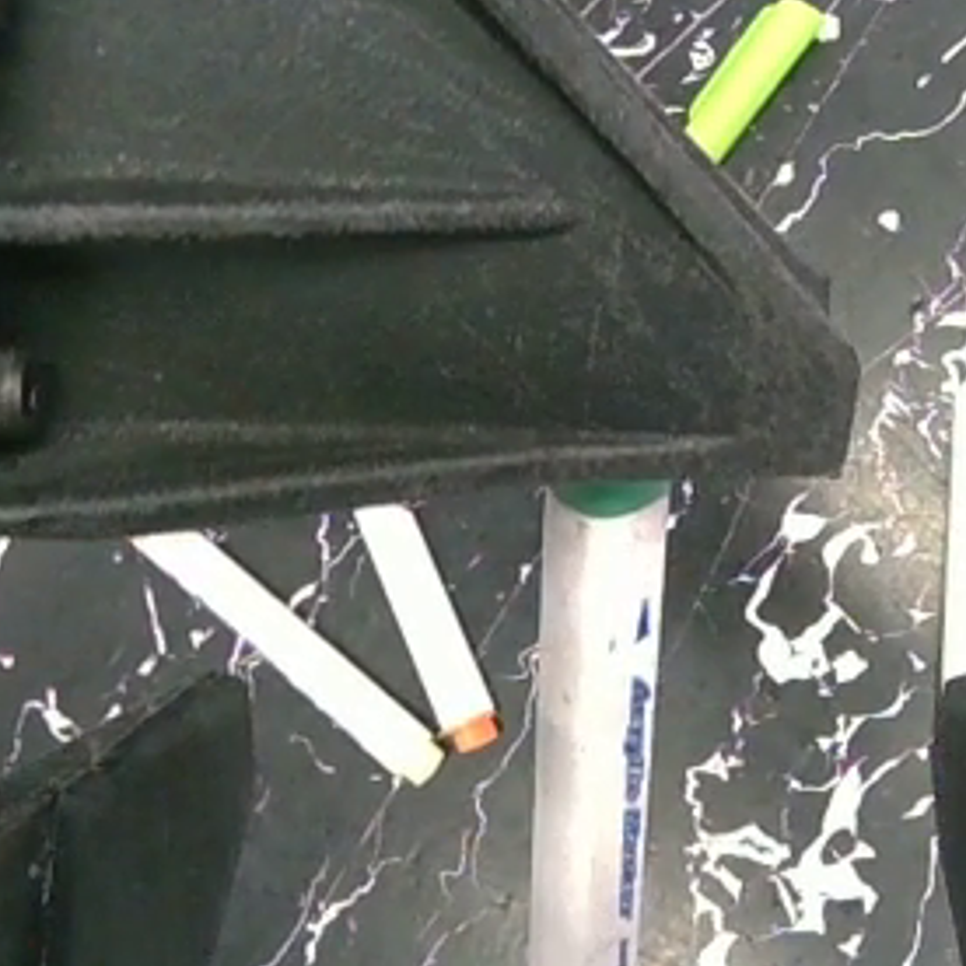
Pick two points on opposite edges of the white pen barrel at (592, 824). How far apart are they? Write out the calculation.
Physical span ≈ 1.2 cm
Edges: (536, 822), (645, 827)
Apparent span = √((645 - 536)² + (827 - 822)²) = 109 px
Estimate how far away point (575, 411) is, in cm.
12.2
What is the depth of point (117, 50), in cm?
10.1
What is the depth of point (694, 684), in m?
0.322
